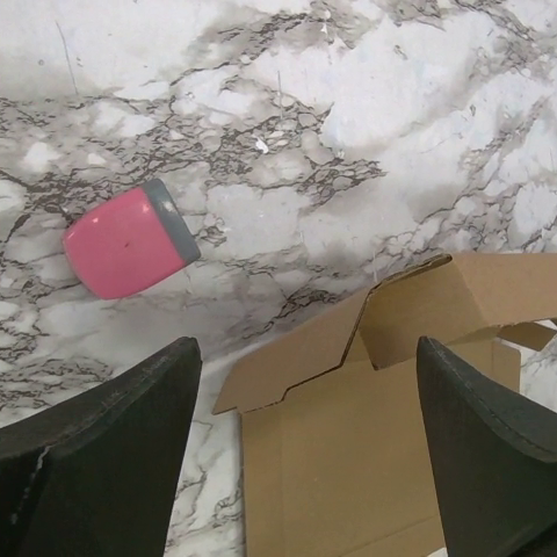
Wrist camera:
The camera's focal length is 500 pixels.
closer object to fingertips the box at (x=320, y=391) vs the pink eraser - the pink eraser
